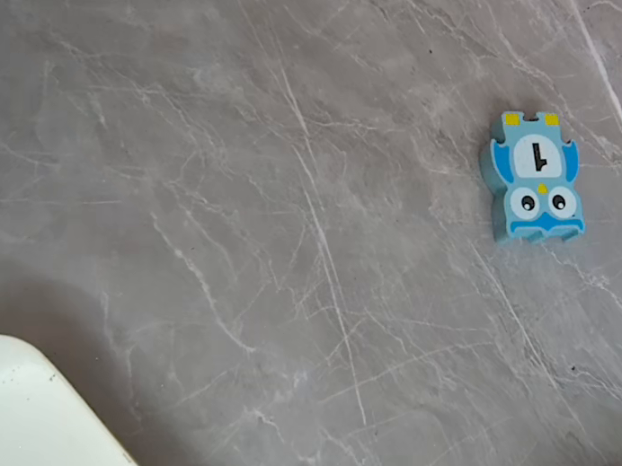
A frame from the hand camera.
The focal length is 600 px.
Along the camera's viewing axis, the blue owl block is 34 cm out.
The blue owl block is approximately 5 cm in width.
